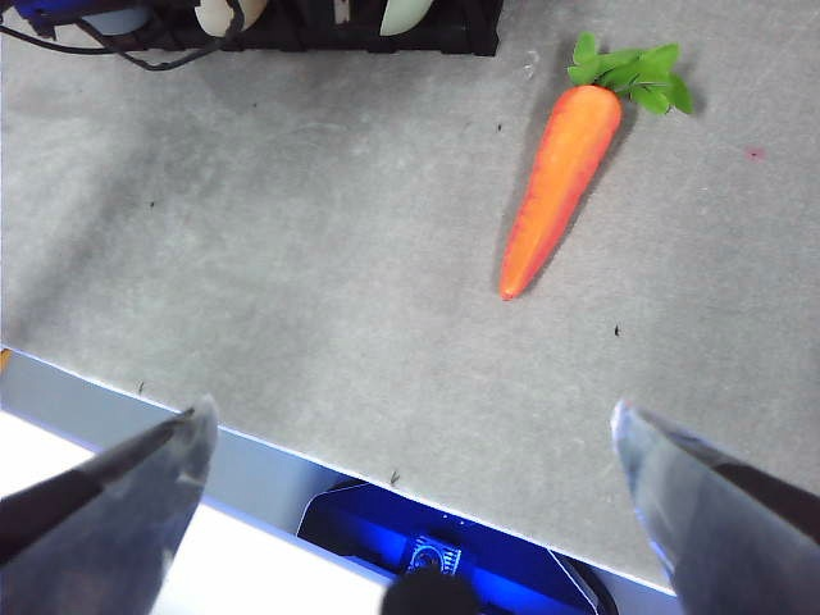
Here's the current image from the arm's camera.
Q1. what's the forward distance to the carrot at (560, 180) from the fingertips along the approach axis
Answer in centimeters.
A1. 23.8 cm

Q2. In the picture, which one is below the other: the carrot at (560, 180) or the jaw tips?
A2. the jaw tips

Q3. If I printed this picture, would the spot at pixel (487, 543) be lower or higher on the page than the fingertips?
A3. lower

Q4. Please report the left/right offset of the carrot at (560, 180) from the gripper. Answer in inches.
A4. right 3.4 in

